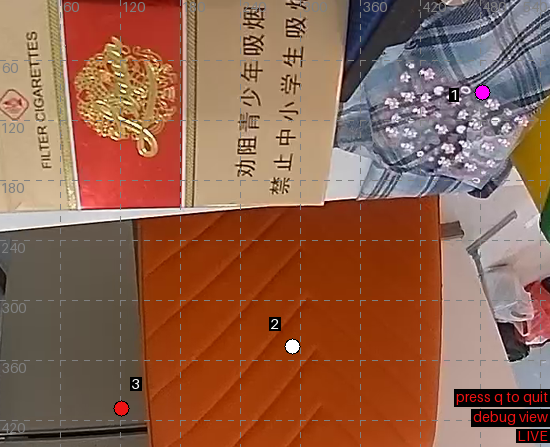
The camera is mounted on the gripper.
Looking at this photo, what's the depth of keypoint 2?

498 mm.

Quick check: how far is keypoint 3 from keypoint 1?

815 mm.

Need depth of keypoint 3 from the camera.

839 mm.

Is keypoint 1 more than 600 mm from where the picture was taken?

No.

